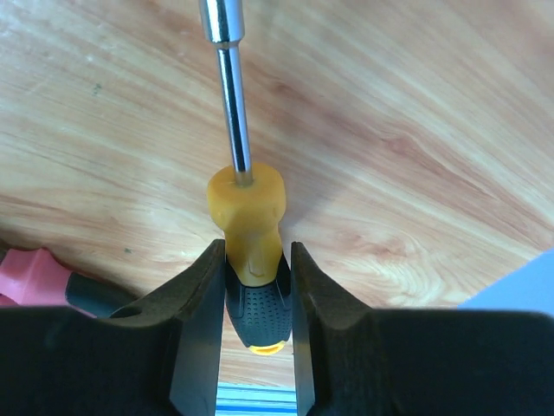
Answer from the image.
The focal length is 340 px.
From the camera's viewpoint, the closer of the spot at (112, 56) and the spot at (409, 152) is the spot at (112, 56).
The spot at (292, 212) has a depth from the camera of 0.155 metres.
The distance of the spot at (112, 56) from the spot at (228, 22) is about 0.046 metres.
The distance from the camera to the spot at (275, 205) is 0.107 metres.
